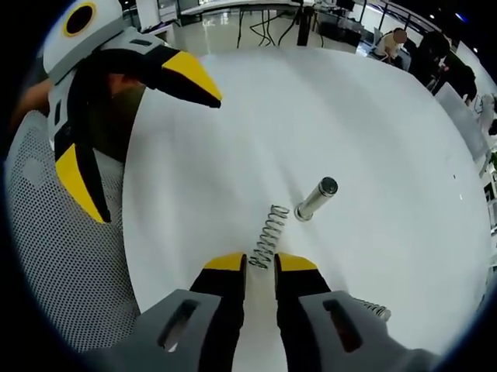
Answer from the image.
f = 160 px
Looking at this photo, what's the depth of the pin @ column 316, row 198? No need to be exact.
=> About 97 mm.
The spring @ column 269, row 236: how wide? No need to be exact.
=> Looks like 16 mm.
Can you measure the pin @ column 316, row 198 to the spring @ column 269, row 236? No need to be exact.
=> approx 55 mm
Give me the depth of the spring @ column 269, row 236. No need to be exact.
=> The depth is 131 mm.
